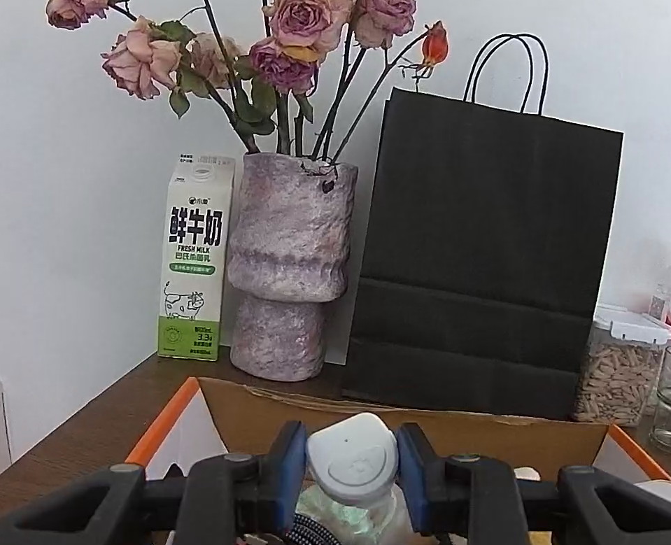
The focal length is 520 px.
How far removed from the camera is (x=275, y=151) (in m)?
0.557

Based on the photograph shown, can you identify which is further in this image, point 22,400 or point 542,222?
point 22,400

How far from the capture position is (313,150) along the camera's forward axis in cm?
52.4

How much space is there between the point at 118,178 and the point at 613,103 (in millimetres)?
658

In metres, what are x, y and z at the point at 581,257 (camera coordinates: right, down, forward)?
(0.251, -0.018, 0.494)

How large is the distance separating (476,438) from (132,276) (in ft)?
1.681

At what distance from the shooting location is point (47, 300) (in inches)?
27.78

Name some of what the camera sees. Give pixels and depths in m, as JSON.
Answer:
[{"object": "box", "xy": [603, 440], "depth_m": 0.361}, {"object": "smooth white gadget", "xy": [352, 462], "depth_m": 0.123}]

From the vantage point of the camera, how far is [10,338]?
0.725 metres

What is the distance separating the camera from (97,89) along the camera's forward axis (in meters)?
0.651

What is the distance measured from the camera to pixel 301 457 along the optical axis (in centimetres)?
11.9

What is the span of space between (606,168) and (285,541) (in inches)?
17.96

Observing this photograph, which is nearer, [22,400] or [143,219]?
[143,219]

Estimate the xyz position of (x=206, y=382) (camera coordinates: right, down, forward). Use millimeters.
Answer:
(-93, 78, 361)

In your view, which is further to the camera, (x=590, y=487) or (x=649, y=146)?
(x=649, y=146)

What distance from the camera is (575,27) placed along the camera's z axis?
1.854 feet

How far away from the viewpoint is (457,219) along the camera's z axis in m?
0.518

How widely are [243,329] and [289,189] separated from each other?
0.164 m
